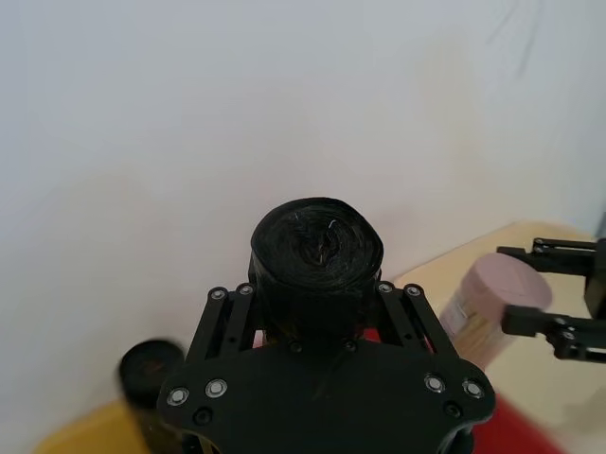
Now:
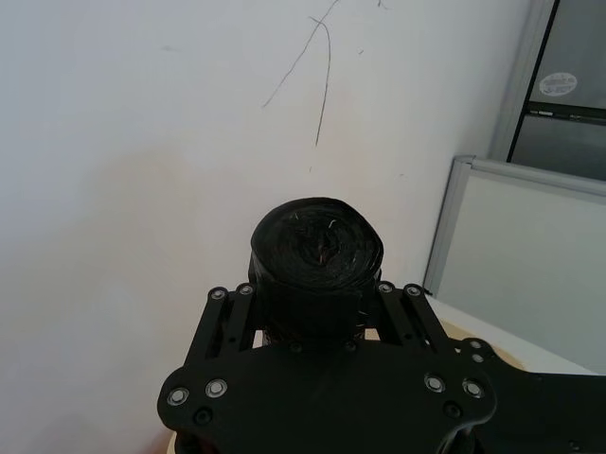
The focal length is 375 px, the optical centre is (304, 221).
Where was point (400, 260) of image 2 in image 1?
[567, 207]
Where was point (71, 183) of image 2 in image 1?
[369, 89]
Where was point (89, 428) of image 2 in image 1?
hidden
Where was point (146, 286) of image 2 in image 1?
[385, 172]
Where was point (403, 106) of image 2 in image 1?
[592, 47]
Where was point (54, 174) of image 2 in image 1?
[364, 82]
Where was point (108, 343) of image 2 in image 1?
[359, 208]
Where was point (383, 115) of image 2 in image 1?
[570, 56]
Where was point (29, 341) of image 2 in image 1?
[327, 191]
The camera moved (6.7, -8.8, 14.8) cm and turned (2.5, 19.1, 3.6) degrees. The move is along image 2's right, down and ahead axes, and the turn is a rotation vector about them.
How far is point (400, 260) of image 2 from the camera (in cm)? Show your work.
Same point in image 1: (567, 207)
Lens distortion: small
Corrected for the turn = (567, 207) rotated by (-2.5, -19.1, -3.6) degrees = (410, 214)
Shift in y = 214 - 260 = -46 px
Pixels from centre = 214 - 221 = -7 px
Depth = (focal length * move down - pixels from centre * move ahead) / shift = (375 * (-8.8) - (-7) * 14.8) / (-46) = (-3300 - (-103.6)) / (-46) = -3196.4 / (-46) = 69.5 cm
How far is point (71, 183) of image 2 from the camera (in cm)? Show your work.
Same point in image 1: (369, 89)
Lens distortion: small
Corrected for the turn = (369, 89) rotated by (-2.5, -19.1, -3.6) degrees = (235, 107)
Shift in x = 235 - 71 = 164 px
Pixels from centre = 235 - 304 = -69 px
Depth = (focal length * move right - pixels from centre * move ahead) / shift = (375 * 6.7 - (-69) * 14.8) / 164 = (2512.5 - (-1021.2)) / 164 = 3533.7 / 164 = 21.5 cm
